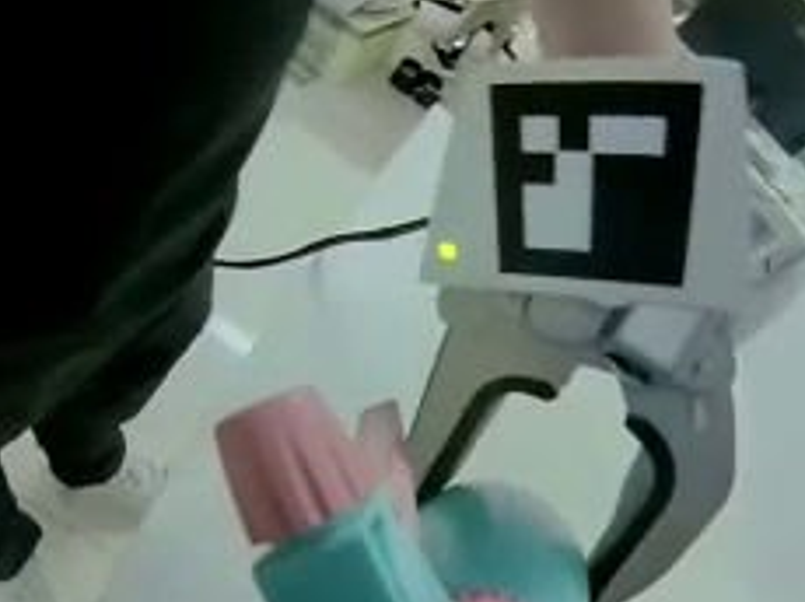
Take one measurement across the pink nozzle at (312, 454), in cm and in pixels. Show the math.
Real span ≈ 1.6 cm
Opposite edges: (298, 389), (327, 519)
Span in the image = sqrt((327 - 298)^2 + (519 - 389)^2) = 133 px
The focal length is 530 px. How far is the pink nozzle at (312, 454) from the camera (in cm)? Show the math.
Distance = focal length * real span / span in the image = 530 * 1.6 / 133 = 6.4 cm
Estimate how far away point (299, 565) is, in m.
0.061
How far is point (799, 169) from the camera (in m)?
1.518
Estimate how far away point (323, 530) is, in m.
0.061
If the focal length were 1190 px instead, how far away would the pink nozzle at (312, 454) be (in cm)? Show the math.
Distance = focal length * real span / span in the image = 1190 * 1.6 / 133 = 14.3 cm
